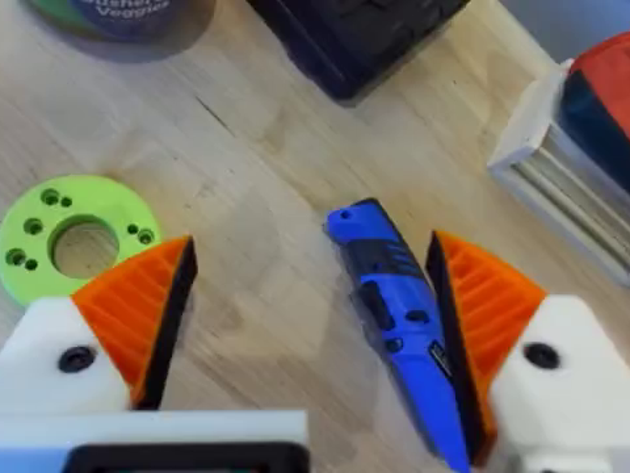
Operator: I'd like the distance from the camera to the blue screwdriver at (403, 317).
A: 499 millimeters
B: 207 millimeters
C: 321 millimeters
Robot: C: 321 millimeters
Operator: When you look at this picture and think about how far things are from the camera, which would you say is nearer, the point at (159, 26) or the point at (394, 139)?
A: the point at (394, 139)
B: the point at (159, 26)
Robot: B: the point at (159, 26)
Operator: The point at (503, 402) closer than the point at (97, 30)?
A: Yes
B: No
Robot: A: Yes
Operator: What distance separates the point at (198, 365) from the camera?
A: 303 millimeters
B: 700 millimeters
C: 199 millimeters
D: 460 millimeters
Robot: A: 303 millimeters
